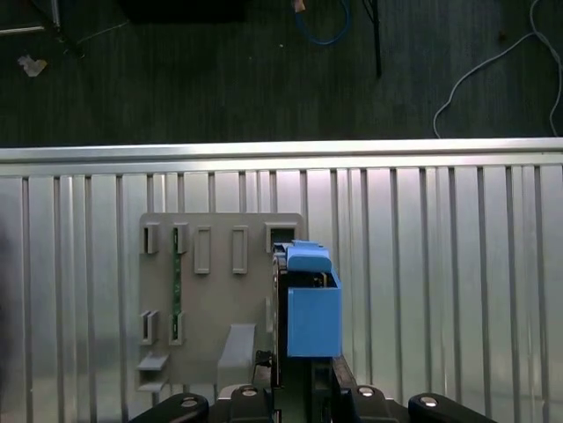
How far does the blue carrier bracket @ (310,304) sit from point (135,174)? In inches, please. 15.4
which is nearer, the blue carrier bracket @ (310,304) or point (135,174) blue carrier bracket @ (310,304)
Which object lies further away from the lens, point (498,102) or the thin green circuit strip @ (177,282)? point (498,102)
I'd like to know the distance between point (498,102) and the thin green circuit strip @ (177,282). In inches, please. 55.9
In three-dimensional space, how far apart are point (32,331) and point (32,242)? In inches, please. 4.5
Measured from the camera, is point (109,94) farther than point (32,331)? Reply YES or NO. YES
What's the depth of point (397,337) in this frame? In inches, please. 18.0
